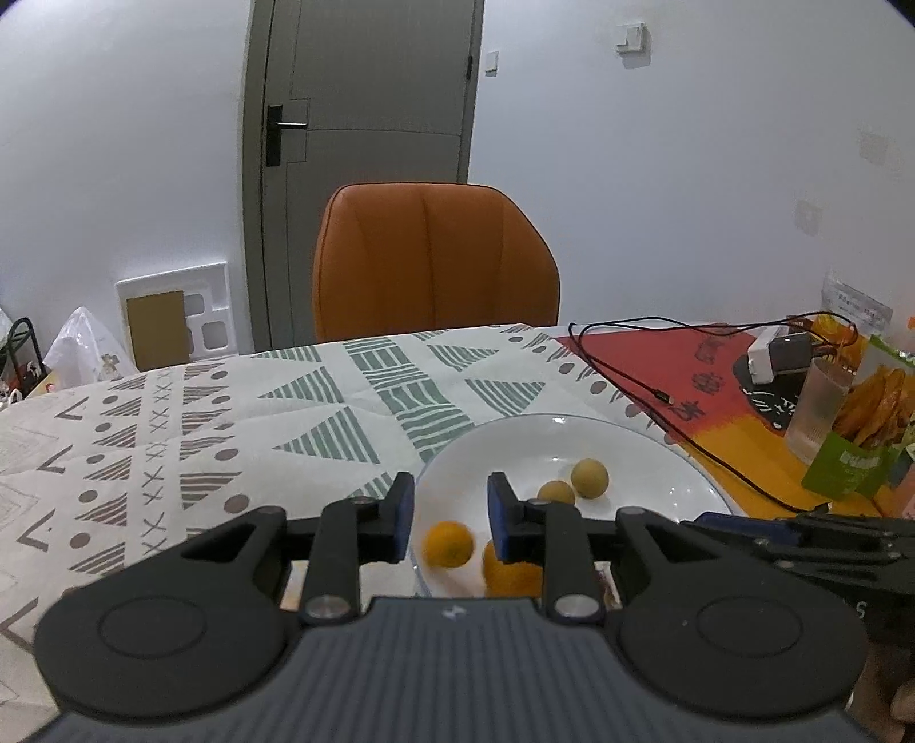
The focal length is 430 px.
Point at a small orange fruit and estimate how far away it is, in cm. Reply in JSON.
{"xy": [449, 540], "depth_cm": 19.9}
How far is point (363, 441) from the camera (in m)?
0.32
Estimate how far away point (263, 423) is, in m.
0.33
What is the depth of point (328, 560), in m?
0.07
